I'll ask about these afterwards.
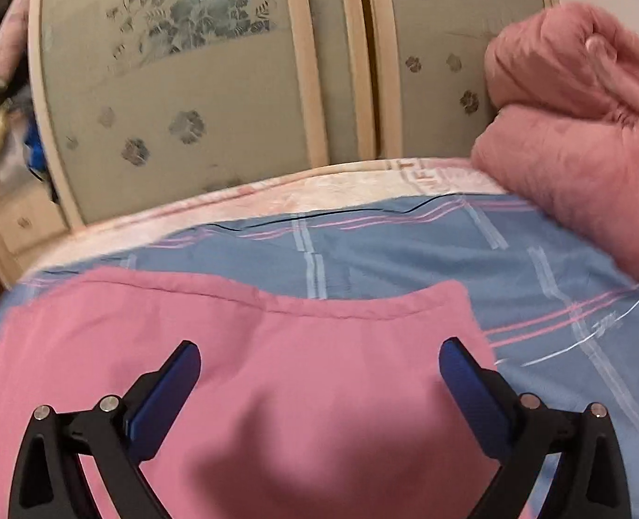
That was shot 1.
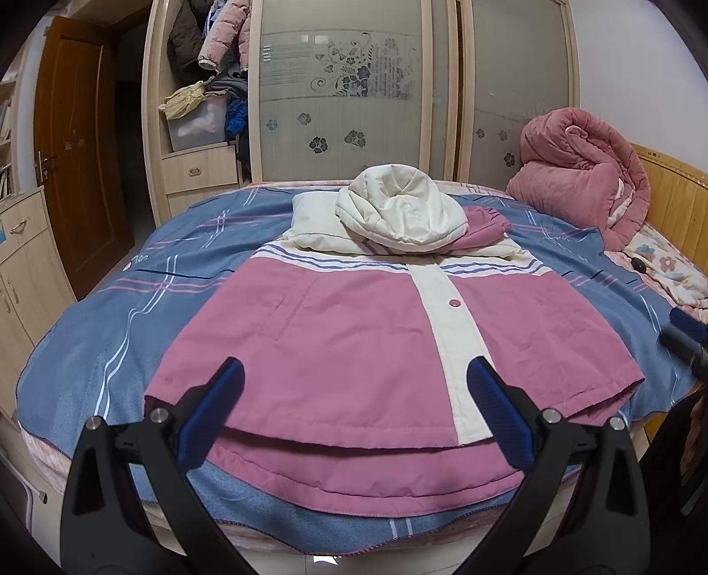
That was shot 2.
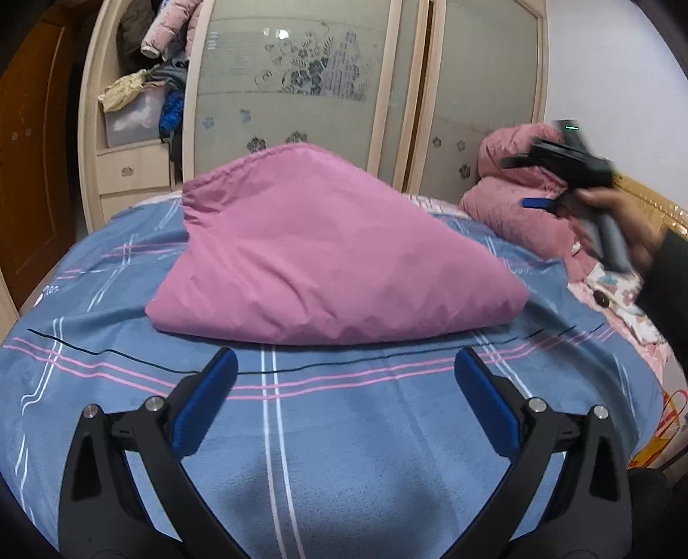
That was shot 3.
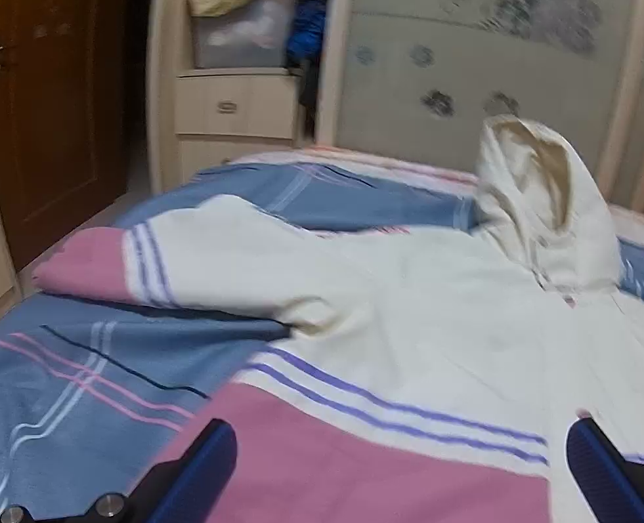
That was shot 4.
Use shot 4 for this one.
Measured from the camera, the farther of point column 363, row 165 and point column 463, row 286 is point column 363, row 165.
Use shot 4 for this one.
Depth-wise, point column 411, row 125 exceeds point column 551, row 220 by forty-seven centimetres.
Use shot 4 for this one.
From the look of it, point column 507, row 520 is nineteen centimetres from the camera.
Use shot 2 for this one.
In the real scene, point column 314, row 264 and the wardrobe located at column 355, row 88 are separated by ninety-nine centimetres, point to point.
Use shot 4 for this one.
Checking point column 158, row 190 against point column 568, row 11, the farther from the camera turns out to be point column 158, row 190.
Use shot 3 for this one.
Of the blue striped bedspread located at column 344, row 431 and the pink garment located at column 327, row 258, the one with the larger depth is the pink garment.
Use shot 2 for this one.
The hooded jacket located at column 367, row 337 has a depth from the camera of twenty-six centimetres.
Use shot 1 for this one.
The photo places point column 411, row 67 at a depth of sixty-two centimetres.
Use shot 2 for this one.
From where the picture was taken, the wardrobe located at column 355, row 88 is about ninety-seven centimetres away.
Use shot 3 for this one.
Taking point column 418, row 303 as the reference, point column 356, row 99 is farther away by fifty-nine centimetres.
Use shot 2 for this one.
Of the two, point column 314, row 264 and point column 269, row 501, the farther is point column 314, row 264.
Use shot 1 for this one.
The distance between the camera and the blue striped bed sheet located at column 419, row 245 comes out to thirty-seven centimetres.
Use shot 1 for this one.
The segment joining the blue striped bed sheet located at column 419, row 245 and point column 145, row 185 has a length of seventy-one centimetres.
